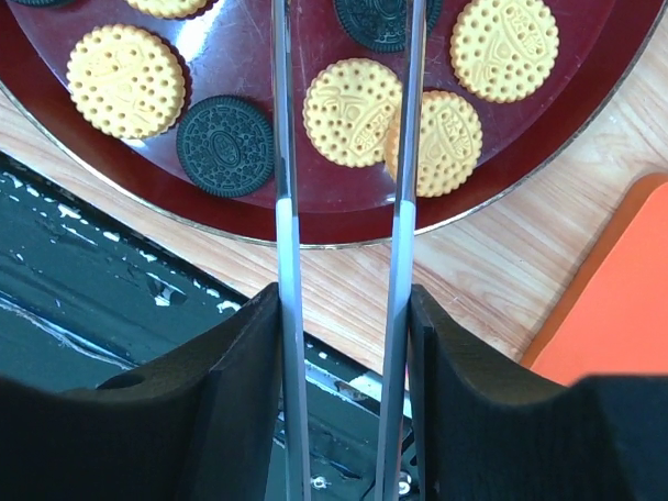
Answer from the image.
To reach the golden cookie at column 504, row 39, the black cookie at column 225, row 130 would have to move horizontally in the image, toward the right.
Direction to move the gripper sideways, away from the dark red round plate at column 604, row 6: left.
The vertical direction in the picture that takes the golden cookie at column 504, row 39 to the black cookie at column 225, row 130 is down.
